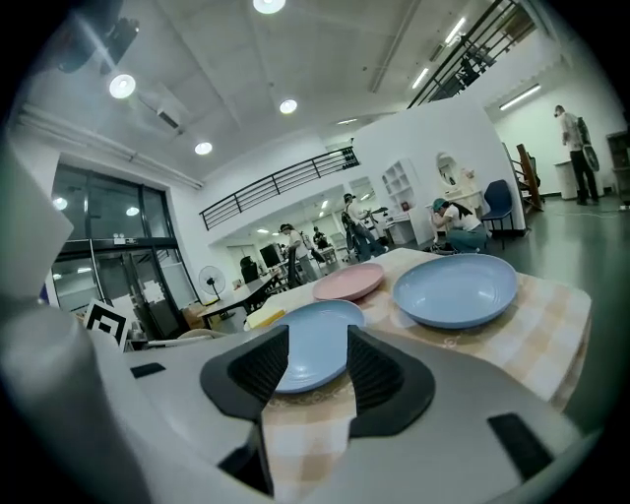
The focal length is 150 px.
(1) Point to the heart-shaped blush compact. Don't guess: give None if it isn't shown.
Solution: None
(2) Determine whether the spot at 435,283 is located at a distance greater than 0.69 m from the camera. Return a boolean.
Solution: false
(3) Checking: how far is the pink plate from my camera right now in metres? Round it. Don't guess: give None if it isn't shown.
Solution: 0.5
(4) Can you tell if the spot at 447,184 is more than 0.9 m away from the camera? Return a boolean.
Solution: true
